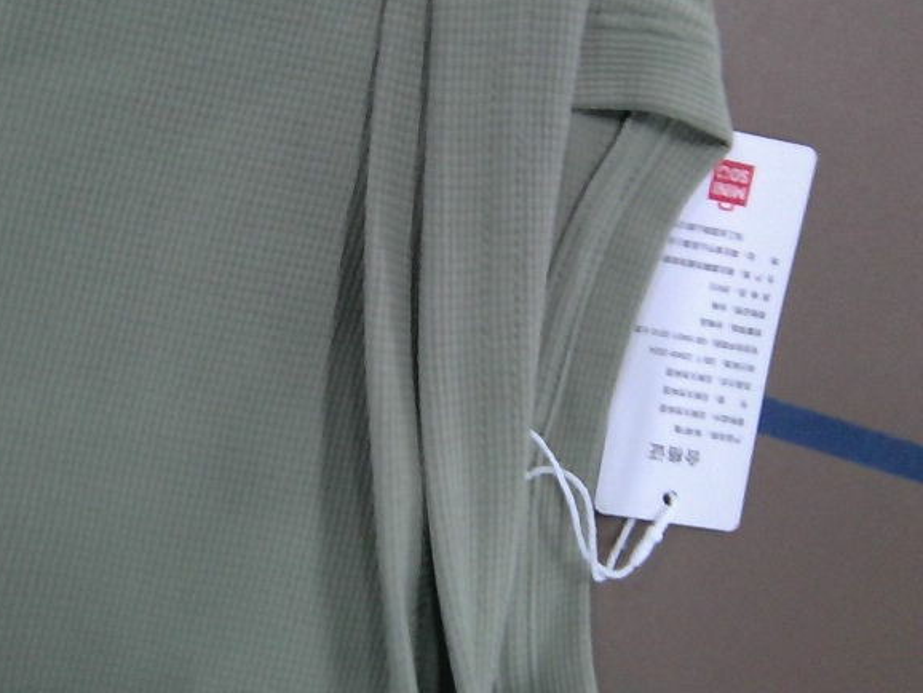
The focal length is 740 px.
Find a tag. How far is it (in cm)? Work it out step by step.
Position in the image: (687, 404)
Opposite edges: (669, 492), (745, 135)
Apparent span = √((745 − 669)² + (492 − 135)²) = 365 px
Real span ≈ 9.3 cm
Depth = focal length × real span ÷ apparent span = 740 × 9.3 ÷ 365 = 18.9 cm
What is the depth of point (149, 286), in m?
0.168
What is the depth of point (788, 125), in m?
0.187
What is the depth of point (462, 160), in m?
0.169
